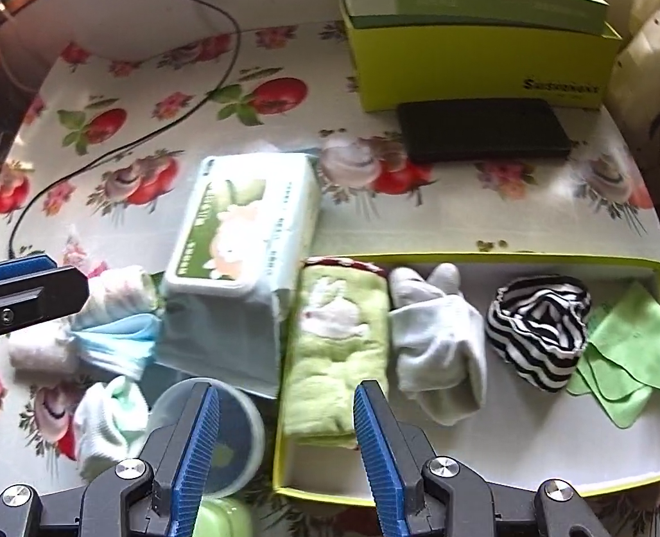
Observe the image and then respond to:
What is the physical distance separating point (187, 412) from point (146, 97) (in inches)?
19.84

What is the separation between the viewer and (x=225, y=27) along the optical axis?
0.471 meters

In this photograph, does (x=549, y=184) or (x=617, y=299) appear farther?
(x=549, y=184)

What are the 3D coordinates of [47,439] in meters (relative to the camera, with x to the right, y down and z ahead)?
(-0.251, 0.153, 0.263)

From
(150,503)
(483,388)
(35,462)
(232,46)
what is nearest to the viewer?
(150,503)

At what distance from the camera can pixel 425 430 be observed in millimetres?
231

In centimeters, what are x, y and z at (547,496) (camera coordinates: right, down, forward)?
(4.9, 4.8, 6.6)

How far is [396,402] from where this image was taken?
0.242m

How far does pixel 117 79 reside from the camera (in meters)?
0.494

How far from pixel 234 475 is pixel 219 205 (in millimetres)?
172

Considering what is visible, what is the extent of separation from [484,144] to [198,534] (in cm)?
36.1

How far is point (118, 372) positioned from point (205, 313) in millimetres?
82

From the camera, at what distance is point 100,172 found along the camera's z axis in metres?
0.406

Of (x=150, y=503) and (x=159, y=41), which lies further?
(x=159, y=41)

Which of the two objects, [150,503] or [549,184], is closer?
[150,503]

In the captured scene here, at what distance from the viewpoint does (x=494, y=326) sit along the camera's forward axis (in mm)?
234

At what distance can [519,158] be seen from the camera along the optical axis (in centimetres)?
32.2

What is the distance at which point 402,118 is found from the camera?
352 mm

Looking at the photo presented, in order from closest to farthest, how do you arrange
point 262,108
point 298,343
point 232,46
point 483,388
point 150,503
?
1. point 150,503
2. point 483,388
3. point 298,343
4. point 262,108
5. point 232,46

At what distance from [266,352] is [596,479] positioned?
0.794 feet

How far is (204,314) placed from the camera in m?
0.236

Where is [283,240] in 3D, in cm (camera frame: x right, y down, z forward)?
(-2.9, -1.7, 24.5)

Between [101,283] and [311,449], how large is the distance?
206 millimetres
